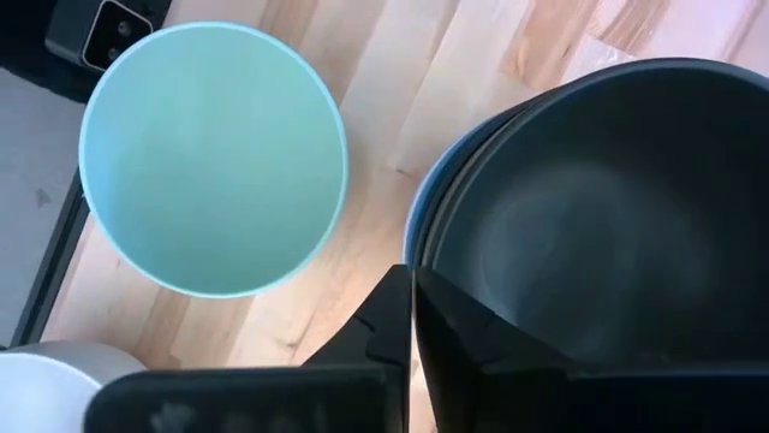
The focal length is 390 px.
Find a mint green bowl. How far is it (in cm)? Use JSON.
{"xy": [214, 144], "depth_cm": 26.5}
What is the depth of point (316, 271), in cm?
28.8
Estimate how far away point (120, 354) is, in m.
0.272
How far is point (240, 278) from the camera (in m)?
0.228
